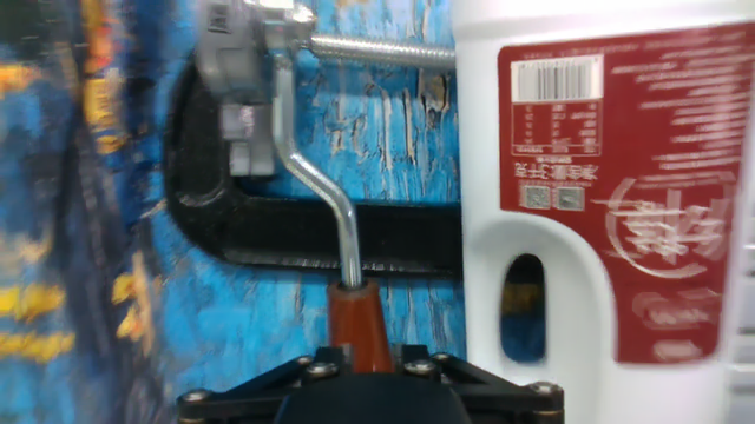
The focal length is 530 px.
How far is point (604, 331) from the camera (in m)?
0.230
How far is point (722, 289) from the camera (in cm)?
22.0
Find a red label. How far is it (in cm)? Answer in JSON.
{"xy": [625, 106], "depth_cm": 19.6}
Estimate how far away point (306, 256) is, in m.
0.312
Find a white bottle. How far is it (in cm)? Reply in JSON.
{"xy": [604, 83], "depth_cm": 19.5}
